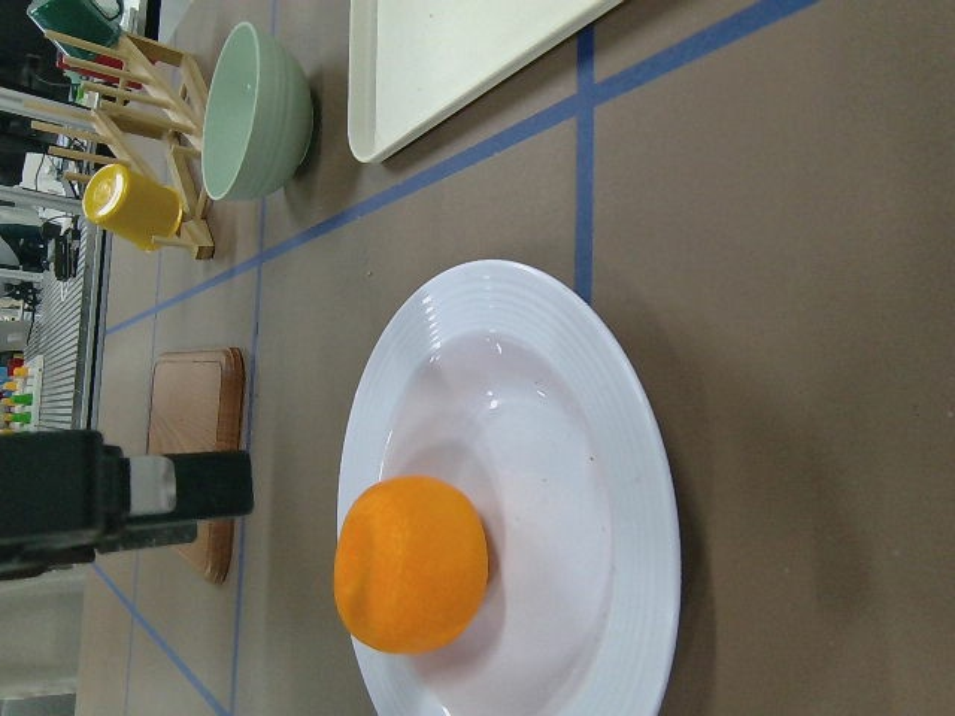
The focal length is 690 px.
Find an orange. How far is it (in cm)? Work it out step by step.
Pixel: (412, 545)
Edge pixels: (411, 476), (411, 652)
Apparent span = 652 - 476 = 176 px
Actual span ≈ 7.5 cm
Distance from the camera = focal length * actual span / apparent span = 690 * 7.5 / 176 = 29.4 cm
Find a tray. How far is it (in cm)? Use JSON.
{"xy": [423, 55], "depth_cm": 40.6}
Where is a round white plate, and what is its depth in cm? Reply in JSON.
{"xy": [499, 391], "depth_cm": 31.1}
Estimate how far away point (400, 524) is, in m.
0.297
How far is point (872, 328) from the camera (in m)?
0.197
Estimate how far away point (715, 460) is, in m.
0.234
